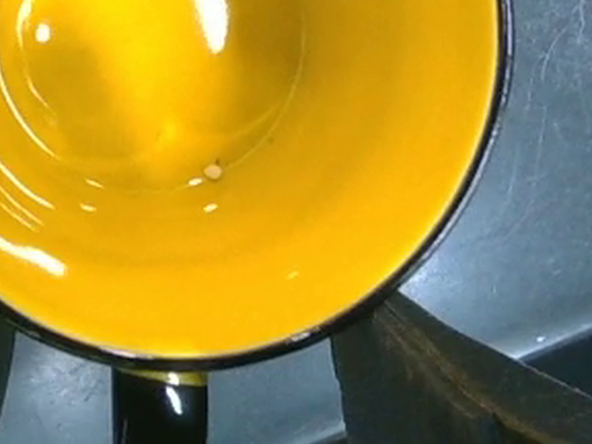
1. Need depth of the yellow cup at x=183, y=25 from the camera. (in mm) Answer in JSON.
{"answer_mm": 142}
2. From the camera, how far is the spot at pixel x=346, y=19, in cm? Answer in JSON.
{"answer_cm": 13.7}
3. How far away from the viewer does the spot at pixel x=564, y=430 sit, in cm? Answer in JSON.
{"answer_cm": 7.9}
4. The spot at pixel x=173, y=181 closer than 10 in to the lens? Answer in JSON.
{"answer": true}
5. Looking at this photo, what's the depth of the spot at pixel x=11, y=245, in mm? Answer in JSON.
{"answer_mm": 112}
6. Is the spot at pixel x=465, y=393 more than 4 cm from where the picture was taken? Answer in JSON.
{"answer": true}
